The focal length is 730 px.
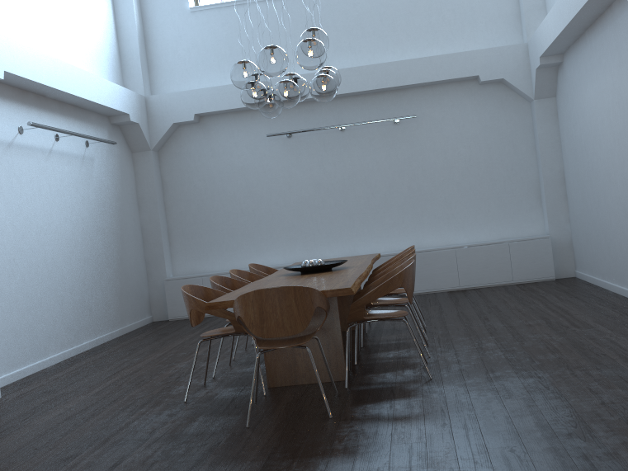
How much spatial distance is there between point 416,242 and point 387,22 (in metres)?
3.27

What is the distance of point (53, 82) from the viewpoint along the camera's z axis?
26.5 ft

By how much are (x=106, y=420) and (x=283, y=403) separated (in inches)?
49.4

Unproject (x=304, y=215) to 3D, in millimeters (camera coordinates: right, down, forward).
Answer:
(-147, -297, 10987)

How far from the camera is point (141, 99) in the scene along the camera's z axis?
1078 cm

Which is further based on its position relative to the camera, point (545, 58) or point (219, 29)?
point (219, 29)

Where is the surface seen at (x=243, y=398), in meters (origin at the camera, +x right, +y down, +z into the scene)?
(-0.50, 1.17, 5.25)

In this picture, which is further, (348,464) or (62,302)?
(62,302)

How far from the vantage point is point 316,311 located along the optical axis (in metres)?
5.44

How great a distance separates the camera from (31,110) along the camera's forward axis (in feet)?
26.7

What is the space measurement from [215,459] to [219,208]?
7.47 m

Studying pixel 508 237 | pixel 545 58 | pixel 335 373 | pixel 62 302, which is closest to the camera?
pixel 335 373

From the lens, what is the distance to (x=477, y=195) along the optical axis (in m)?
10.6

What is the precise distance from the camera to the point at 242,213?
1111cm

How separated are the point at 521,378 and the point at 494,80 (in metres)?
6.46

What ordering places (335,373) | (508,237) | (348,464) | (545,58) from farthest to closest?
(508,237) → (545,58) → (335,373) → (348,464)

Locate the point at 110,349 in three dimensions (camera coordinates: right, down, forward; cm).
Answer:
(-237, 133, 861)

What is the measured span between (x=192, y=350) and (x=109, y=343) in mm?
1889

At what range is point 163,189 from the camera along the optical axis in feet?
36.9

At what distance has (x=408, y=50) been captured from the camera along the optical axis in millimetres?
10706

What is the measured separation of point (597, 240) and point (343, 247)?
3.69 metres

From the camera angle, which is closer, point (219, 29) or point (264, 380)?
point (264, 380)

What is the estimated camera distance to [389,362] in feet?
19.3
